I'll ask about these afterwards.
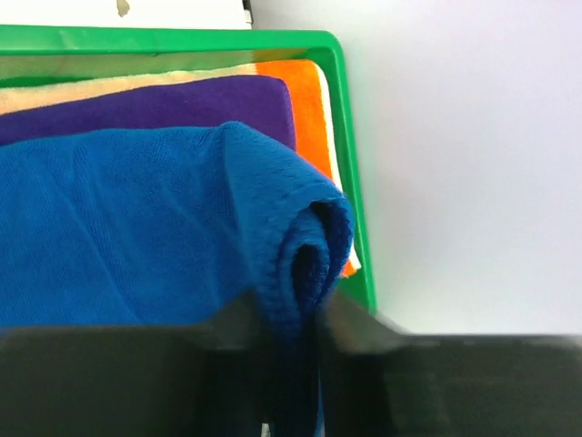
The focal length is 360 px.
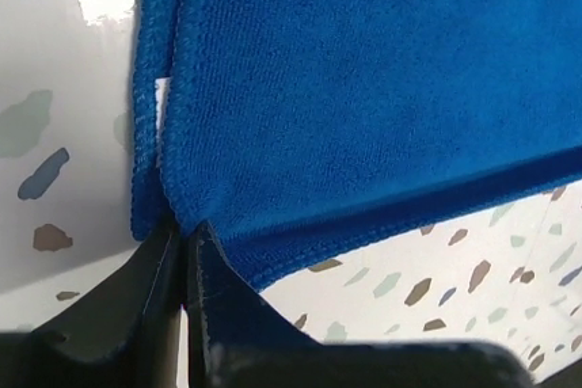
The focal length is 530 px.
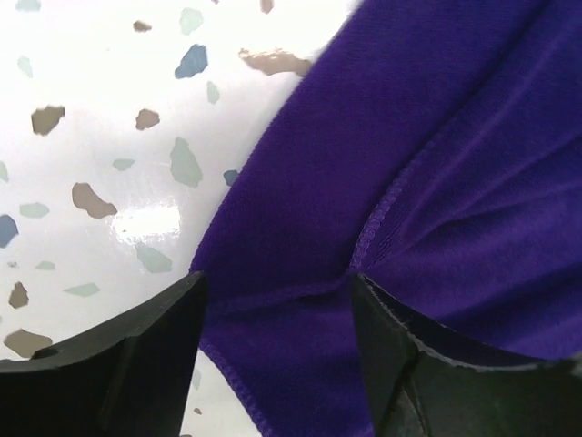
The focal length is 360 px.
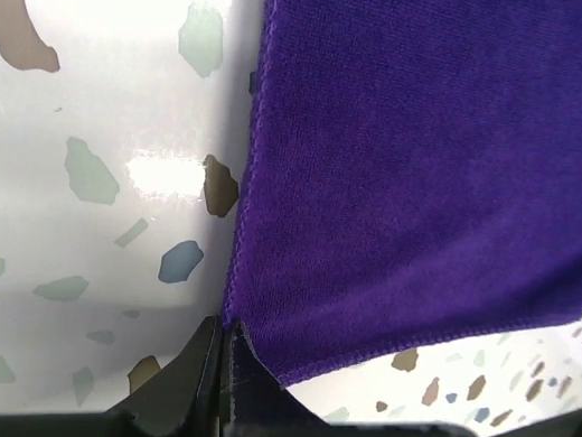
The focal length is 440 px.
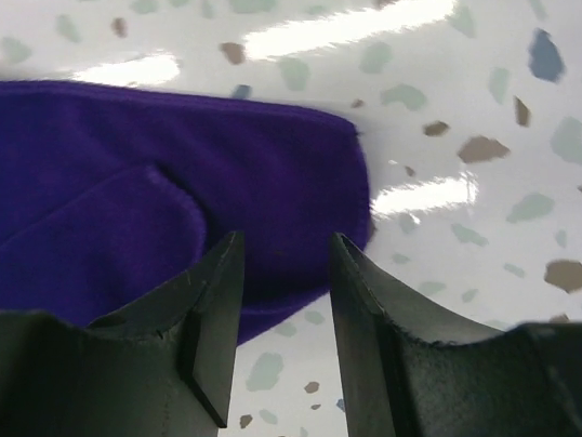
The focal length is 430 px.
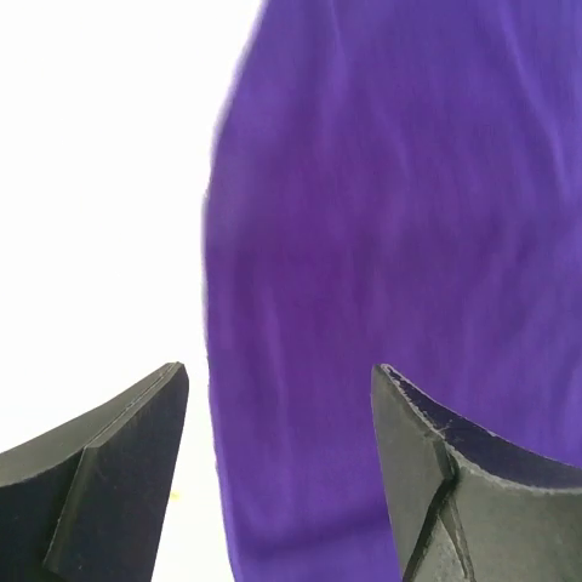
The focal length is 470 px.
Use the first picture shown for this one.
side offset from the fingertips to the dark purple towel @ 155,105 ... left: 7.7 cm
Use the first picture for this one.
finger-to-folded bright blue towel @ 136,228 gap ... 7.8 cm
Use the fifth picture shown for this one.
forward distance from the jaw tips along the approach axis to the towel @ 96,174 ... 5.3 cm
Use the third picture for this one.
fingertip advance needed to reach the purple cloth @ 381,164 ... 4.4 cm
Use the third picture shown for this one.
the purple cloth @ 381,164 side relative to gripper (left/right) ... right
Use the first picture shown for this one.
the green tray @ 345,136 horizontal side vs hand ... right
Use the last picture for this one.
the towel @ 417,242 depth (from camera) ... 27.8 cm
